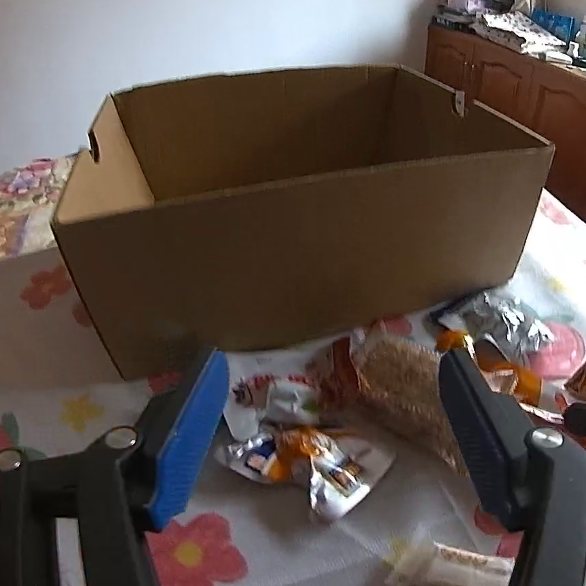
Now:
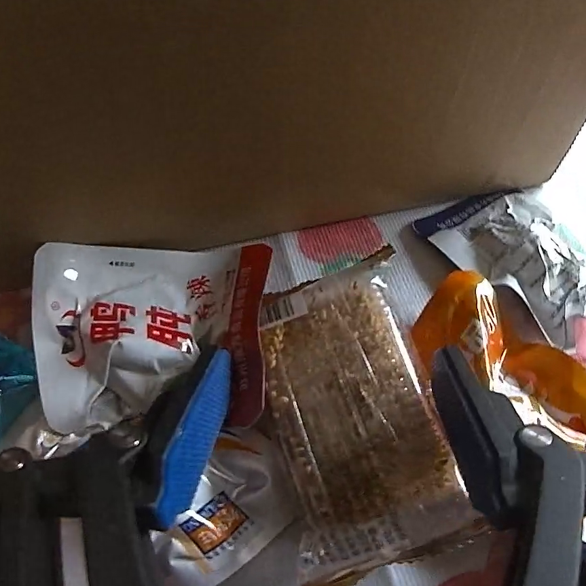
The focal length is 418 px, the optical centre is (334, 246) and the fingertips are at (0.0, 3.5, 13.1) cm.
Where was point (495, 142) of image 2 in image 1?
[469, 263]
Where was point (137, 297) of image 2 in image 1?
[277, 372]
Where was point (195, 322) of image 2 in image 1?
[315, 375]
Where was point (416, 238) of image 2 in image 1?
[431, 322]
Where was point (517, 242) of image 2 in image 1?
[489, 315]
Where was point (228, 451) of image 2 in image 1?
[343, 437]
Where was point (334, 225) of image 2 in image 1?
[383, 321]
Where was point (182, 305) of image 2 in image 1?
[304, 373]
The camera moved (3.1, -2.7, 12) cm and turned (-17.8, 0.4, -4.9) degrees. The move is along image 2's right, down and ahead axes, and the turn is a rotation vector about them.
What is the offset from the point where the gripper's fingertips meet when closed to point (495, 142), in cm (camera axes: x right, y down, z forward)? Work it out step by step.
Match in image 1: (469, 263)
Lens distortion: too large to triangulate
Depth ≈ 16.0 cm
Right of the camera ≈ 6.6 cm
Down from the camera ≈ -4.3 cm
Offset = (right, down, depth) − fingertips = (6.6, -4.3, 16.0) − (0.0, 3.5, 13.1) = (6.6, -7.8, 2.9) cm
Between the fingers? no
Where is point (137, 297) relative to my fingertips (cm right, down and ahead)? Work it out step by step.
Match in image 1: (277, 372)
Lens distortion: too large to triangulate
Depth ≈ 13.0 cm
Right of the camera ≈ -6.7 cm
Down from the camera ≈ 1.7 cm
Offset = (right, down, depth) − fingertips = (-6.7, 1.7, 13.0) − (0.0, 3.5, 13.1) = (-6.7, -1.8, -0.1) cm
Between the fingers? no
